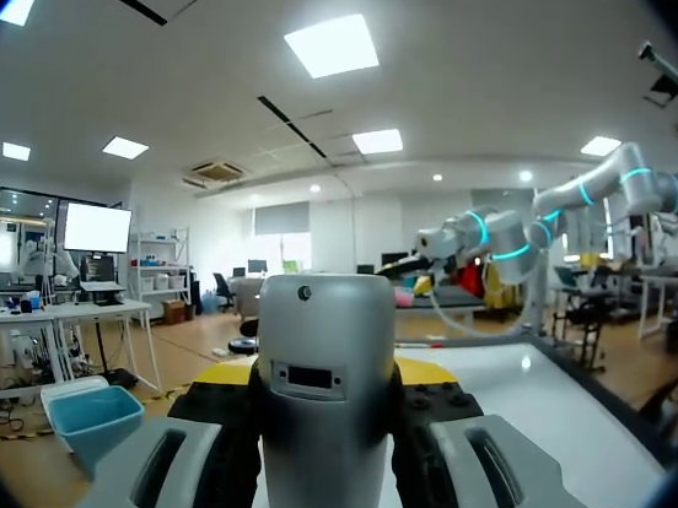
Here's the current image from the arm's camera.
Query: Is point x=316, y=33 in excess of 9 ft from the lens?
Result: no
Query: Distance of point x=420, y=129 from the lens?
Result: 9.4 ft
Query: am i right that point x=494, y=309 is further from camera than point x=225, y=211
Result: no
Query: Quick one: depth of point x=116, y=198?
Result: 11.7 ft
